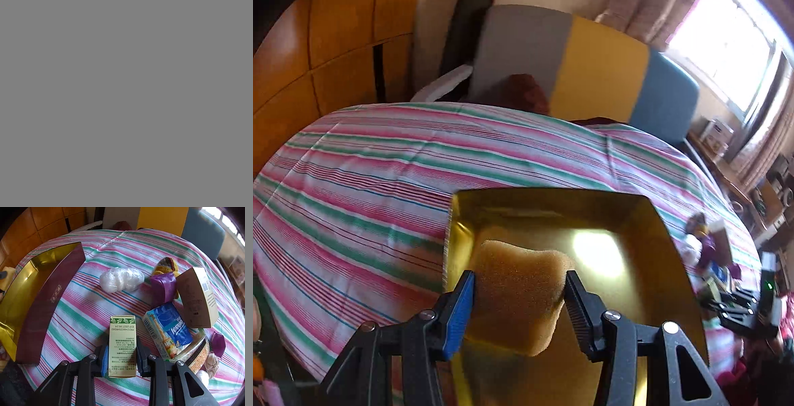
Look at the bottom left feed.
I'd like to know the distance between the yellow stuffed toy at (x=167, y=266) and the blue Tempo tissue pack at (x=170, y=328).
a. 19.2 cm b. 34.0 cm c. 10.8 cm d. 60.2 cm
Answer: c
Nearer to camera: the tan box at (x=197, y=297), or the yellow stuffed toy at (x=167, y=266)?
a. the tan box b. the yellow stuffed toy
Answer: a
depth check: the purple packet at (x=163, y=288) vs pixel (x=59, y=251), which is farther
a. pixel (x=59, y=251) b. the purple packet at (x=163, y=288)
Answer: a
